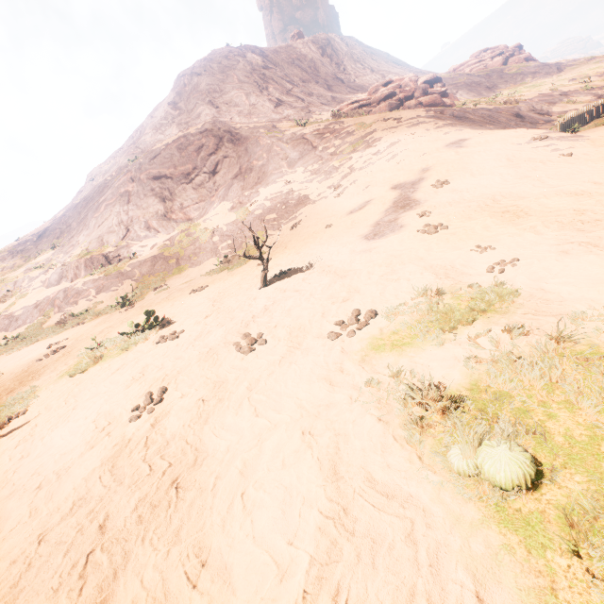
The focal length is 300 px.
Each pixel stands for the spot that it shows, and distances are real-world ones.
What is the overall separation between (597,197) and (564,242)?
244 cm

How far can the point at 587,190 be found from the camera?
6.75 meters

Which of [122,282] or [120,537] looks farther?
[122,282]

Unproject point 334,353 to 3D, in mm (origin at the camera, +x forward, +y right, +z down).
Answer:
(4191, 452, 714)

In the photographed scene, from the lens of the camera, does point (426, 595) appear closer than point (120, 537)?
Yes

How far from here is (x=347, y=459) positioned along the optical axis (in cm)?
258

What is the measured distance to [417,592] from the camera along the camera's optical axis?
165 cm

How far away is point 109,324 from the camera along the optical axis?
12.0 m

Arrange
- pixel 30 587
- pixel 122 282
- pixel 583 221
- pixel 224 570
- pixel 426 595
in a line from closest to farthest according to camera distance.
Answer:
pixel 426 595, pixel 224 570, pixel 30 587, pixel 583 221, pixel 122 282

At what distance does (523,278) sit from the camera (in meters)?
4.26

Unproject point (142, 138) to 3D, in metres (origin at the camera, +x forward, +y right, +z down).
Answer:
(36.84, -19.40, -19.98)

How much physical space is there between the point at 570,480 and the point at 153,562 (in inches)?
118

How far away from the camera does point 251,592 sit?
192 cm

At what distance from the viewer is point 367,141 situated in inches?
736

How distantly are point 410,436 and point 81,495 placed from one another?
3599 mm

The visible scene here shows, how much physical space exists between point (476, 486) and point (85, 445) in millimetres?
4842

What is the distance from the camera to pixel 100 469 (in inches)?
143

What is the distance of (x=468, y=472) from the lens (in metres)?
2.07

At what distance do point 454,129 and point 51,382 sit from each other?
65.7 feet

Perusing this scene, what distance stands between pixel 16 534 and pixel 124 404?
79.9 inches

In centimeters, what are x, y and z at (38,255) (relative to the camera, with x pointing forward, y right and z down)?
(3194, -2790, -494)

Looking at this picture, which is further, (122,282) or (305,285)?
(122,282)

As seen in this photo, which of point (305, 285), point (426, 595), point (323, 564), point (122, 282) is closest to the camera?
point (426, 595)
